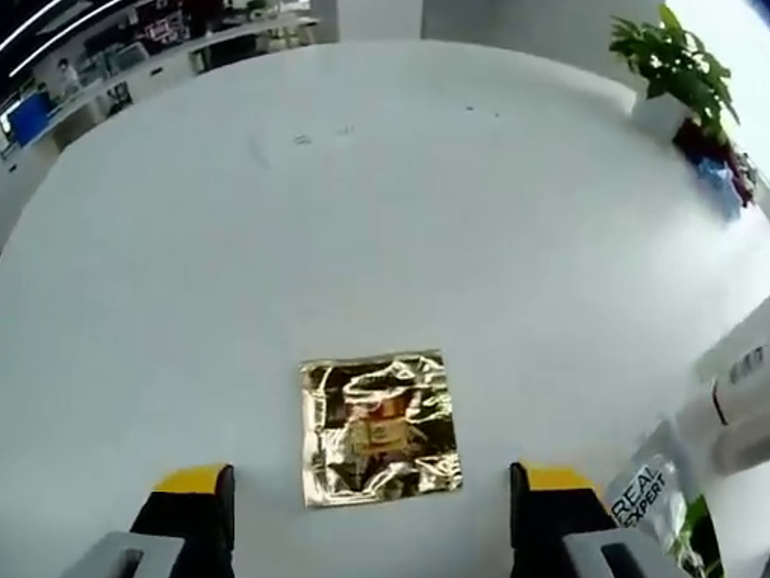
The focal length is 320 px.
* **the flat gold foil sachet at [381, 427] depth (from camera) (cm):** 12.9
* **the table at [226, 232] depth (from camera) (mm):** 190
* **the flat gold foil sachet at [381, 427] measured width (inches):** 2.5
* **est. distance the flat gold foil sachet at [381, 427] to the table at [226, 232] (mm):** 156
